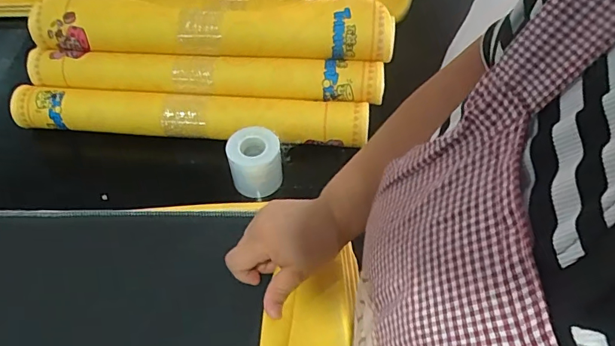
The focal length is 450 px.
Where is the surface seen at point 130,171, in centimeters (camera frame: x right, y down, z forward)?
(-28.2, -0.2, 70.6)

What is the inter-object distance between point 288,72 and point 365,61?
0.10 m

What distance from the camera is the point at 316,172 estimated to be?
0.65 meters

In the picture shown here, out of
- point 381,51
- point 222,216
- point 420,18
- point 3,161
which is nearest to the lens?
point 222,216

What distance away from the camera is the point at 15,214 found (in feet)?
1.78

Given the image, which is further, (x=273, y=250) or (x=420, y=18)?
(x=420, y=18)

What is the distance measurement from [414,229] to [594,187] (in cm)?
8.6

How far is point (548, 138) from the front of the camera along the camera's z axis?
0.20 m

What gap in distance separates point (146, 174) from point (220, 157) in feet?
0.45

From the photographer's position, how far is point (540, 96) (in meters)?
0.21

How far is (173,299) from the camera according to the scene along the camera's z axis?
1.539 feet

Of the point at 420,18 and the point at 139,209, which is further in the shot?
the point at 420,18

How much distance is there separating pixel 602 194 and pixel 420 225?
0.09 metres

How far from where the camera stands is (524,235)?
0.18m

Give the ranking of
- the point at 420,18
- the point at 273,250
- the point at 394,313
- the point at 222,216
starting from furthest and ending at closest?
the point at 420,18 → the point at 222,216 → the point at 273,250 → the point at 394,313

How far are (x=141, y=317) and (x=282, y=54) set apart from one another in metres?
0.38

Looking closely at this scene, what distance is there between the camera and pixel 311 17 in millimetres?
624

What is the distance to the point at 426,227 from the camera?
0.750 ft

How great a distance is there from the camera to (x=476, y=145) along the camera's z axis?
0.23 metres

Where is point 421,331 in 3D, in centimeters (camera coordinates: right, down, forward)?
(5.1, 7.2, 20.5)

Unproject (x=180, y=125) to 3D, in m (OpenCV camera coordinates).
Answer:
(-0.180, -0.067, 0.633)

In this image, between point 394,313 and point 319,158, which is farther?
point 319,158

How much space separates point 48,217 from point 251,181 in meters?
0.26
